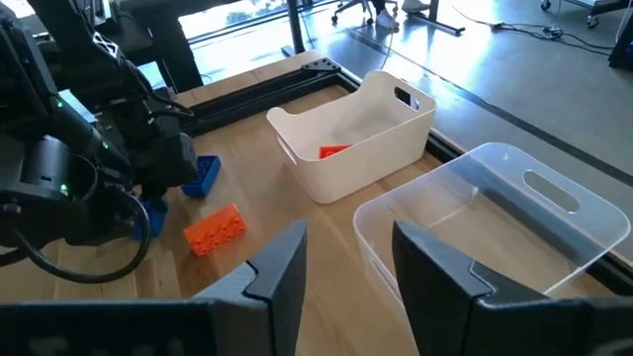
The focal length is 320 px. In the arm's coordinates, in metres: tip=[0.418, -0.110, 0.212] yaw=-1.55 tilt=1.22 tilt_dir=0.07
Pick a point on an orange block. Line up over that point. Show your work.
Orange block: at (221, 227)
Spot straight below the gripper: below the picture
Error right in the picture ≈ -0.153 m
Error up in the picture ≈ 0.172 m
Picture right, in the arm's axes = (cos(yaw), sin(yaw)) = (cos(-1.55), sin(-1.55)) = (0.021, -1.000)
Picture up, in the arm's axes = (-sin(yaw), cos(yaw)) = (1.000, 0.021)
Move = error right · picture right + error up · picture up = -0.153 · (0.021, -1.000) + 0.172 · (1.000, 0.021) = (0.169, 0.157) m
New position = tip + move = (0.418, -0.110) + (0.169, 0.157) = (0.587, 0.047) m
Distance to move = √(0.169² + 0.157²) = 0.231 m
Lined up before moving (within 0.02 m)? 0.231 ≥ 0.02, so no
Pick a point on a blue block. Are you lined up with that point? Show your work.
Blue block: at (212, 164)
Spot straight below the gripper: below the picture
Error right in the picture ≈ -0.196 m
Error up in the picture ≈ 0.290 m
Picture right, in the arm's axes = (cos(yaw), sin(yaw)) = (cos(-1.55), sin(-1.55)) = (0.021, -1.000)
Picture up, in the arm's axes = (-sin(yaw), cos(yaw)) = (1.000, 0.021)
Move = error right · picture right + error up · picture up = -0.196 · (0.021, -1.000) + 0.290 · (1.000, 0.021) = (0.286, 0.202) m
New position = tip + move = (0.418, -0.110) + (0.286, 0.202) = (0.704, 0.092) m
Distance to move = √(0.286² + 0.202²) = 0.350 m
Lined up (within 0.02 m)? 0.350 ≥ 0.02, so no
